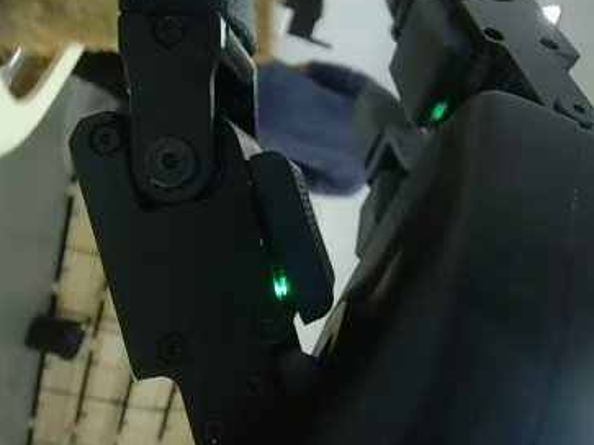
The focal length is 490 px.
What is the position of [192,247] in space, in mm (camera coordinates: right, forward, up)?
(-16, 77, -4)

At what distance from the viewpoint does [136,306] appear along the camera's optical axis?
0.251 ft

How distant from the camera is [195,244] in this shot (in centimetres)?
7.7

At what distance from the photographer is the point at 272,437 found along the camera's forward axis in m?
0.07

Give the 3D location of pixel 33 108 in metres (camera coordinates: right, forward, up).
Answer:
(-0.087, 0.167, 0.038)

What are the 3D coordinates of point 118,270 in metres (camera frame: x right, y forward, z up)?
(-0.027, 0.077, -0.007)

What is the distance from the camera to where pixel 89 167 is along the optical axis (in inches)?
3.08

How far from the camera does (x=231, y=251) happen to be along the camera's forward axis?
7.6cm

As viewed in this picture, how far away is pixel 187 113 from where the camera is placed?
78mm

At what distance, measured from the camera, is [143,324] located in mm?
76

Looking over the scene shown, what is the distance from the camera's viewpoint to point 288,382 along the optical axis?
7.4cm

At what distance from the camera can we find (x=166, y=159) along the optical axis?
7.7cm
